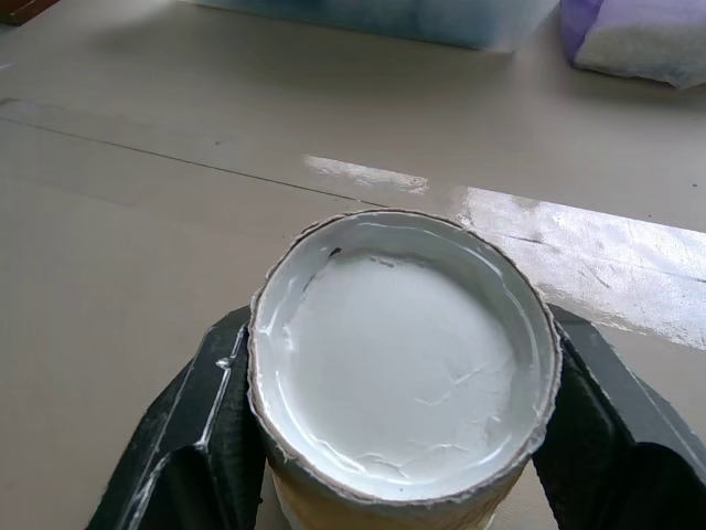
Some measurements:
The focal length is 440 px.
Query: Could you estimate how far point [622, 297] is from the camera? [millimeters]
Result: 162mm
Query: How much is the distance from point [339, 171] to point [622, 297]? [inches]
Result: 5.3in
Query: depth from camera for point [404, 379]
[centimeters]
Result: 7.2cm
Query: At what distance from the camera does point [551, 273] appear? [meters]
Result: 0.171m
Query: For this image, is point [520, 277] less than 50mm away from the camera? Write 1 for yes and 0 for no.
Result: 0
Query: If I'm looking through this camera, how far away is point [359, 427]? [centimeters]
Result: 6.8cm
